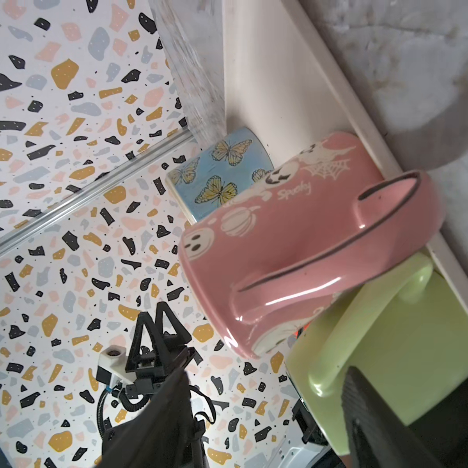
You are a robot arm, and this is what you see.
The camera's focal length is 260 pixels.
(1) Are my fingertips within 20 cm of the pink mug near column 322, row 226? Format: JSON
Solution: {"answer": true}
